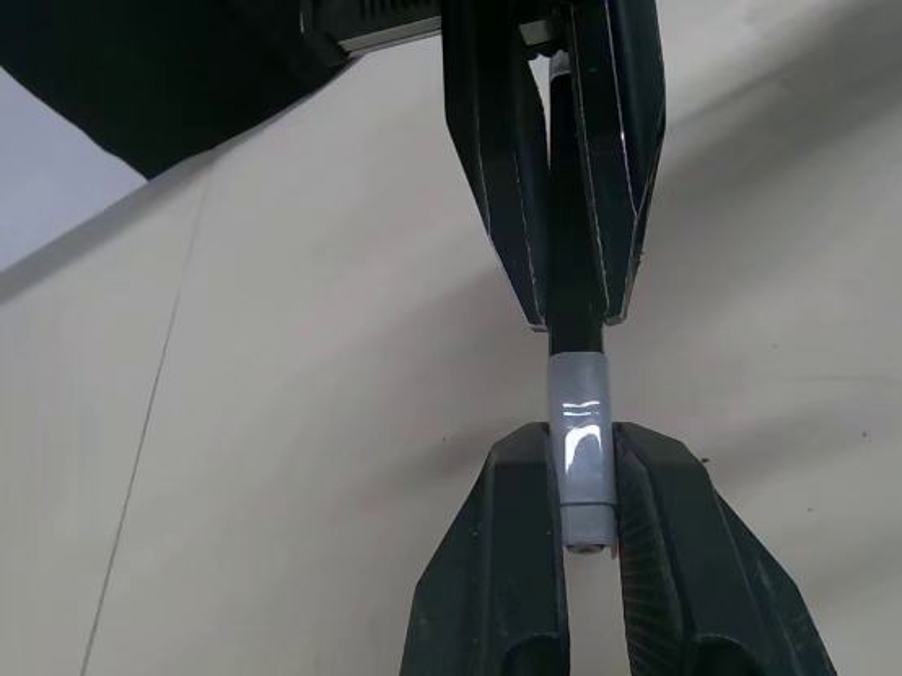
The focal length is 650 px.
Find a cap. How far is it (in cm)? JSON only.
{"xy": [578, 448], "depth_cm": 9.2}
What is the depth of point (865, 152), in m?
0.21
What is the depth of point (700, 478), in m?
0.08
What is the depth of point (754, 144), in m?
0.24
